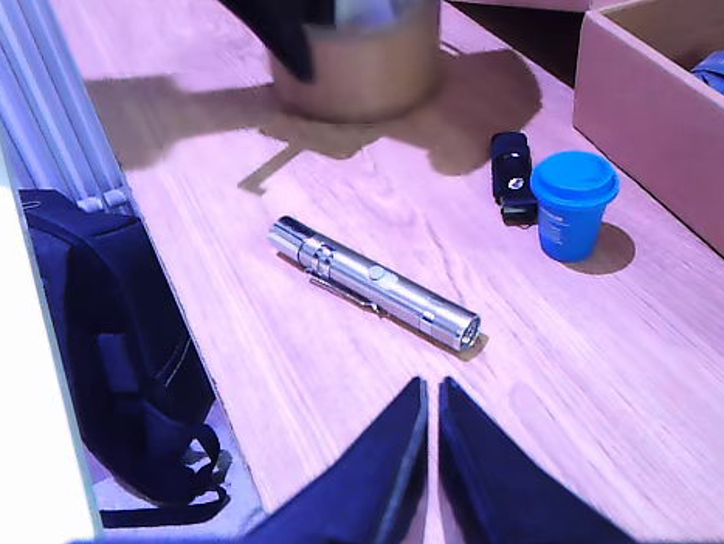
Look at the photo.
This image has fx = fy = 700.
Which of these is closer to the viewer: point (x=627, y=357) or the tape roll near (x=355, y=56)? point (x=627, y=357)
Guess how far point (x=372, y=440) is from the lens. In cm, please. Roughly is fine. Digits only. 10
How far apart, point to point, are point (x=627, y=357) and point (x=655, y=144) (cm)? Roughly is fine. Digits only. 11
